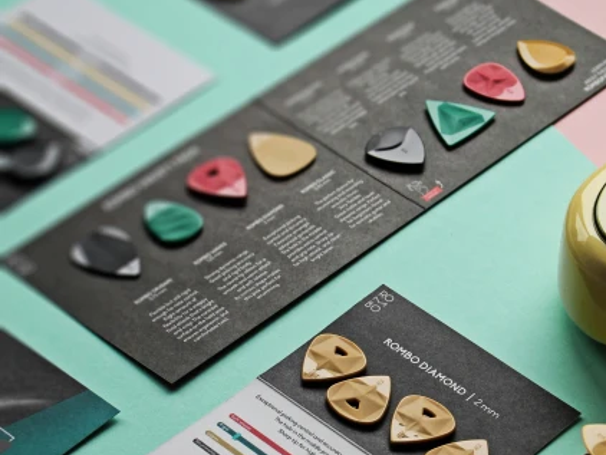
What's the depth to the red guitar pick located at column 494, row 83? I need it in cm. 92.0cm
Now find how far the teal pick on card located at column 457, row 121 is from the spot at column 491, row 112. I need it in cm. 1.8cm
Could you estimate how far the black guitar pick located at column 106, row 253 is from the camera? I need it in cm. 89.1cm
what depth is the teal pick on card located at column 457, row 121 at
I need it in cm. 90.9cm
